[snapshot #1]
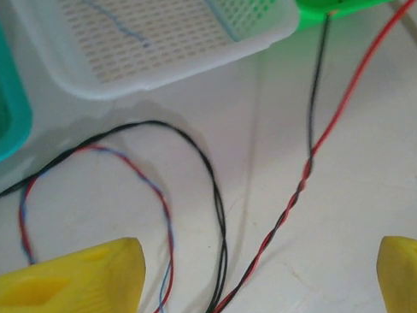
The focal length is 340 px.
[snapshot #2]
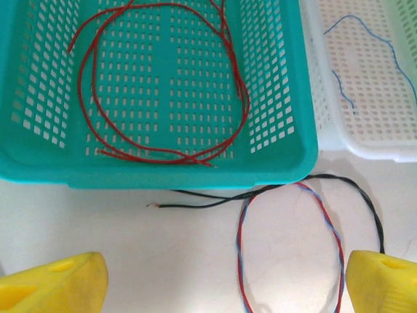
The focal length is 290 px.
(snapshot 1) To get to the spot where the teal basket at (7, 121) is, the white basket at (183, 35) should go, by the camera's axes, 0.09 m to the left, 0.12 m down and 0.18 m back.
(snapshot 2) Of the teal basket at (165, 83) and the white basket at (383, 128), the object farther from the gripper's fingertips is the white basket.
